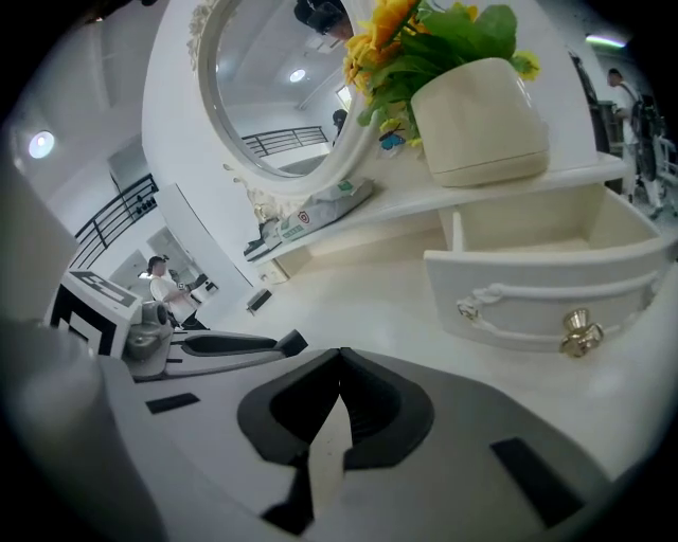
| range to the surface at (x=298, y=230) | 25.8 cm. |
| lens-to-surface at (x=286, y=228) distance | 26.5 cm. |
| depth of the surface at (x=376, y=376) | 6.9 cm. |
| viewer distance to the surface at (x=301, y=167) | 369.6 cm. |
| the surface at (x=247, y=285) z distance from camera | 153.5 cm. |
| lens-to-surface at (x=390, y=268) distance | 22.5 cm. |
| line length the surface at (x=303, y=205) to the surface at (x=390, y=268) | 15.6 cm. |
